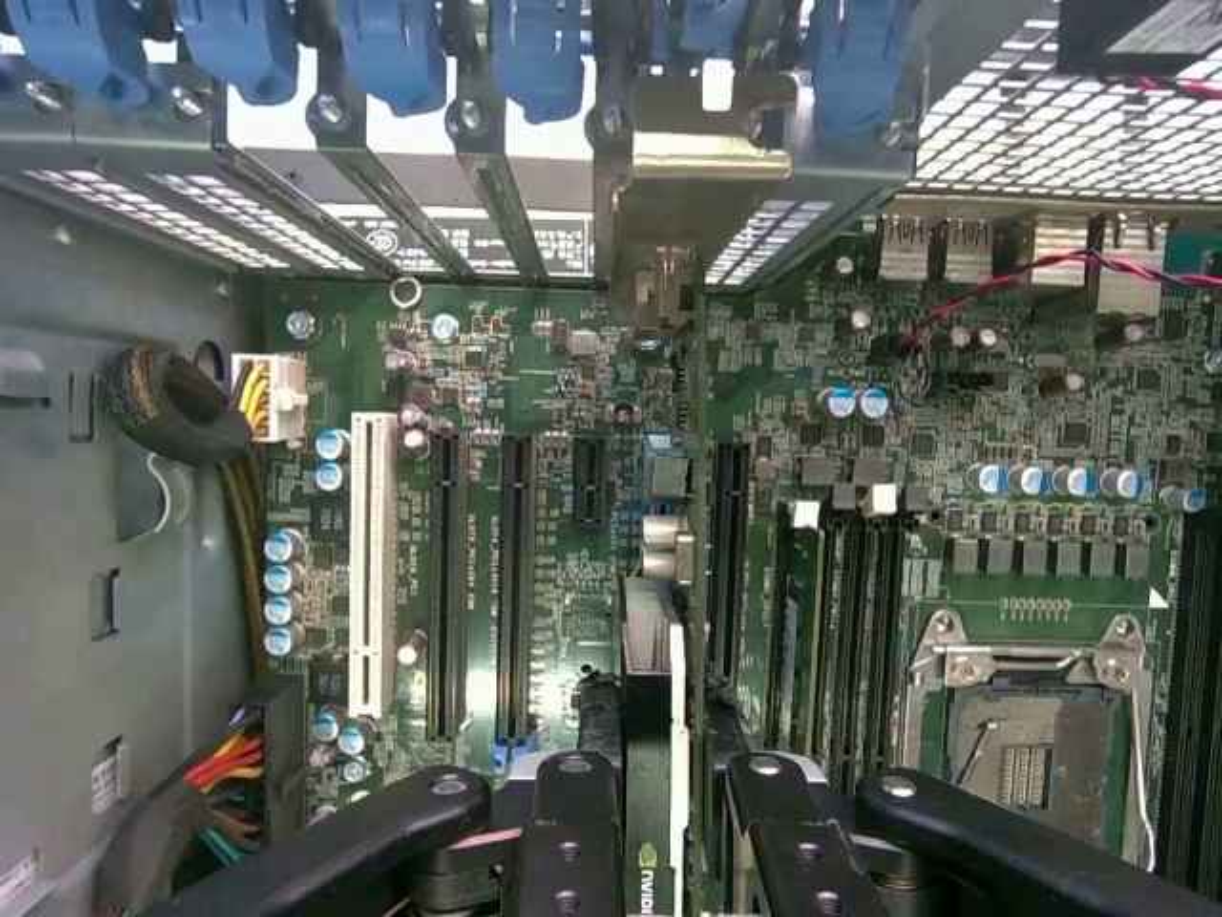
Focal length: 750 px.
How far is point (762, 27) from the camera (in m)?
0.101
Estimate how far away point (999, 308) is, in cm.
21.9
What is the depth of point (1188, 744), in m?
0.227
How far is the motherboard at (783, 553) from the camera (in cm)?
22.5
